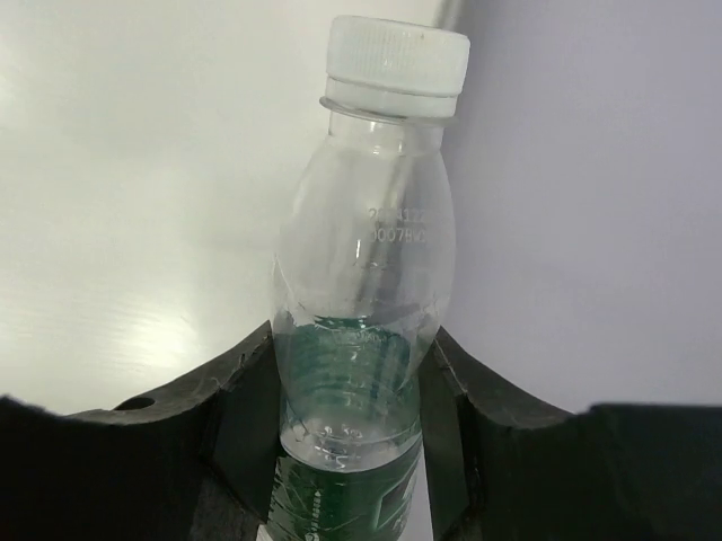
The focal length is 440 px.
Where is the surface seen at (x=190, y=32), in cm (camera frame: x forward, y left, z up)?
(24.3, 10.0, 13.1)

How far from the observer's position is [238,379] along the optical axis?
9.0 cm

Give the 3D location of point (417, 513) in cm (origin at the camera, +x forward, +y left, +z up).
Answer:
(30.6, -3.3, -17.1)

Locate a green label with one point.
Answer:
(339,490)

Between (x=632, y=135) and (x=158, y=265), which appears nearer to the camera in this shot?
(x=158, y=265)

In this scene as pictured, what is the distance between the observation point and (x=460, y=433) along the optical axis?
0.069 m

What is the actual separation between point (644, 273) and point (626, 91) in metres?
0.136

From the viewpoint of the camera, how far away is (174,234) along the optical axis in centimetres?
26.6

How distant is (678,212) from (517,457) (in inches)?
14.29

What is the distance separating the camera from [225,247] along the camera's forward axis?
0.281 m

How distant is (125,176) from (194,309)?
0.293 ft

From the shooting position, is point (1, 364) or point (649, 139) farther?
point (649, 139)

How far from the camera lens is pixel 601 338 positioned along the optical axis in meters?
0.340

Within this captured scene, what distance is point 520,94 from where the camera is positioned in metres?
0.282

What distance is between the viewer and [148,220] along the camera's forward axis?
25.7 cm

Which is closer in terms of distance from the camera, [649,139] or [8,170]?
[8,170]

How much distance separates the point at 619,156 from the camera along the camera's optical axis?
298mm

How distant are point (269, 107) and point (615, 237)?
255 mm
